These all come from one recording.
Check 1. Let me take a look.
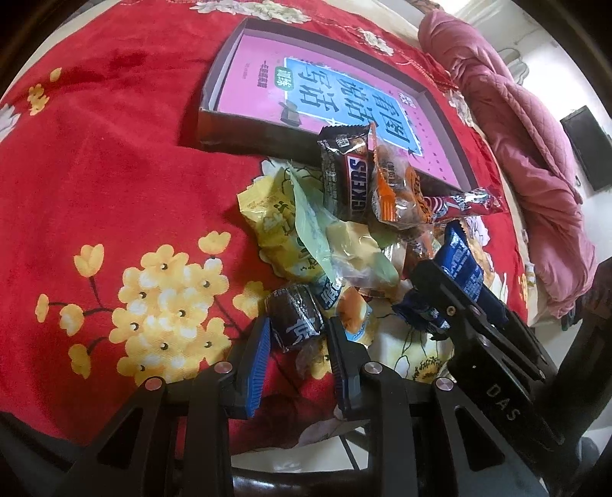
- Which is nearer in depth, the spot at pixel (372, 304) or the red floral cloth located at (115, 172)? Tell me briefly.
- The red floral cloth located at (115, 172).
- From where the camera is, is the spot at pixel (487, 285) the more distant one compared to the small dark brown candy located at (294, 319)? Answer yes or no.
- Yes
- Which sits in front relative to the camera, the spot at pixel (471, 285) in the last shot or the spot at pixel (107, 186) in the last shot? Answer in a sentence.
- The spot at pixel (107, 186) in the last shot is nearer.
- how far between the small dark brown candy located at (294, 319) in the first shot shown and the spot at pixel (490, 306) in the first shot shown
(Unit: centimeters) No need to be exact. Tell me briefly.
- Somewhere around 15 centimeters.
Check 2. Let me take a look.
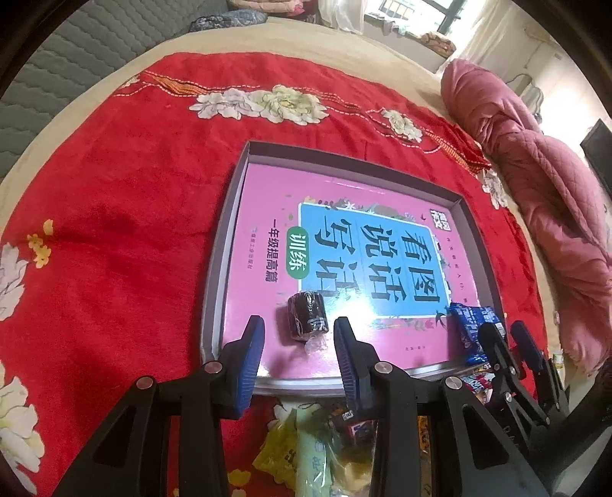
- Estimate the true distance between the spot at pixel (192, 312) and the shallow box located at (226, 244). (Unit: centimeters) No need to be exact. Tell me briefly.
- Approximately 6 centimeters.
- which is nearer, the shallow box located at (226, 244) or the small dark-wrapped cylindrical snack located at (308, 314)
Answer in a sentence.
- The small dark-wrapped cylindrical snack is closer.
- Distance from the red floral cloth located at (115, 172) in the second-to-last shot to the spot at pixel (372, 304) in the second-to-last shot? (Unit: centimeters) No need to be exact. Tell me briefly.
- roughly 18 centimeters
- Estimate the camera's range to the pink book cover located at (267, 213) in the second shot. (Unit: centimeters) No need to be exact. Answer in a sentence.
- Its depth is about 21 centimeters.
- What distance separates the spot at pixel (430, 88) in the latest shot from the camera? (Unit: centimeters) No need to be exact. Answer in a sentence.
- Its depth is about 68 centimeters.
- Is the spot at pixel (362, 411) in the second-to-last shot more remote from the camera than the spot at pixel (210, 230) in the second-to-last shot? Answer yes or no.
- No
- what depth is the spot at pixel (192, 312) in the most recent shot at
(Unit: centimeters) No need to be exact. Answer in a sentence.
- That's 16 centimeters.
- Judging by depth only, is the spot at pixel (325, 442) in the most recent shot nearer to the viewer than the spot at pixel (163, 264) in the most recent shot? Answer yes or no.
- Yes
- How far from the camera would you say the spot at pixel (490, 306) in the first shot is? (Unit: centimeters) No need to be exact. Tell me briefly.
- Roughly 14 centimeters.
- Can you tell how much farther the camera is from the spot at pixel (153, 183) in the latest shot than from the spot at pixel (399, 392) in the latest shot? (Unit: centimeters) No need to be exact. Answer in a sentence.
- The spot at pixel (153, 183) in the latest shot is farther by 12 centimeters.
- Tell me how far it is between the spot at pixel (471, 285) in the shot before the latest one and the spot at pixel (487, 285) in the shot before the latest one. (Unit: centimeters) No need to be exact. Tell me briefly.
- Roughly 9 centimeters in a straight line.
